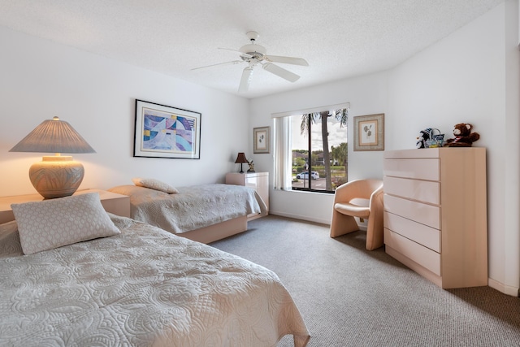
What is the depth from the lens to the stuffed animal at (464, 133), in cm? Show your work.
Edges: (447, 139), (478, 139)
True size parallel to the image plane ≈ 30.6 cm
Size in the image = 478 − 447 = 31 px
Focal length ≈ 230 px
Distance from the camera = focal length × true size / size in the image = 230 × 30.6 / 31 = 227.0 cm
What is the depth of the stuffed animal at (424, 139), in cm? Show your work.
Edges: (427, 128), (419, 148)
True size parallel to the image plane ≈ 25.3 cm
Size in the image = √((427 − 419)² + (148 − 128)²) = 22 px
Distance from the camera = focal length × true size / size in the image = 230 × 25.3 / 22 = 264.5 cm
